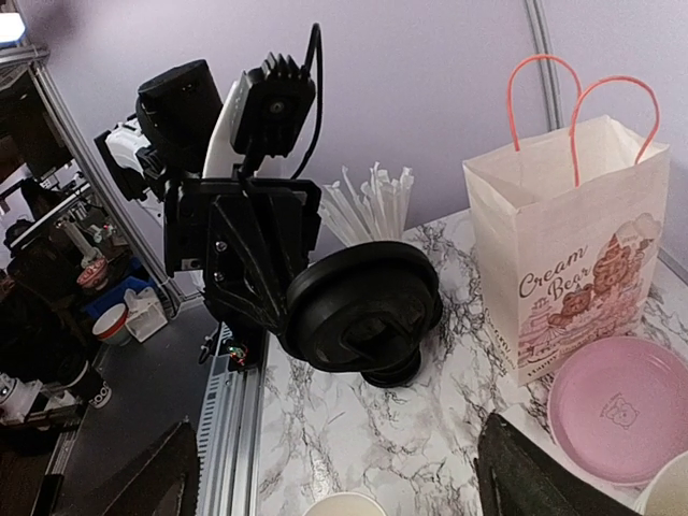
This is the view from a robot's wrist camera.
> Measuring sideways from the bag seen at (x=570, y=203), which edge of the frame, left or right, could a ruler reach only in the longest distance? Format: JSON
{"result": "left"}
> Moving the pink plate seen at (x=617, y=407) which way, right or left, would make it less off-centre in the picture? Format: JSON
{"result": "left"}
